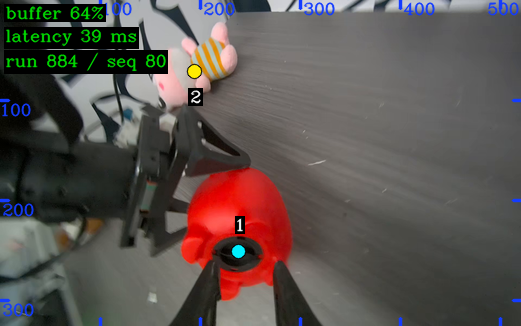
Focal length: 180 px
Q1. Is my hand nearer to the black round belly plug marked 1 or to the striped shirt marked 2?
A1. The black round belly plug.

